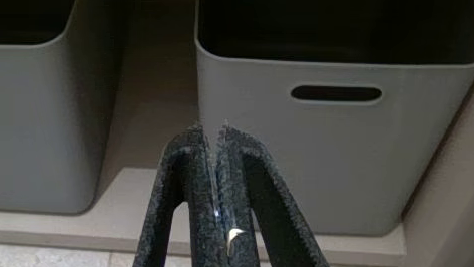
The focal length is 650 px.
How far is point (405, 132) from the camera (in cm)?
60.9
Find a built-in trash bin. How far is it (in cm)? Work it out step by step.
Pixel: (346, 84)
Opposite edges: (200, 100), (455, 110)
Size in the image = sqrt((455 - 200)**2 + (110 - 100)**2) = 255 px
Physical size ~ 22.9 cm
Distance from the camera = focal length * physical size / size in the image = 650 * 22.9 / 255 = 58.4 cm
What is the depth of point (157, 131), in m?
0.886
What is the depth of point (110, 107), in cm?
85.5
